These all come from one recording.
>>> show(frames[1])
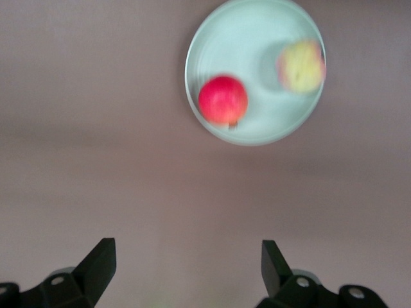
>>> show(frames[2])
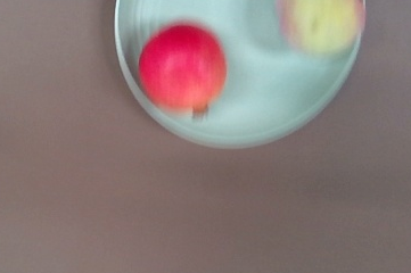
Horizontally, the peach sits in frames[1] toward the right.
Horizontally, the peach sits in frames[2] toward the right.
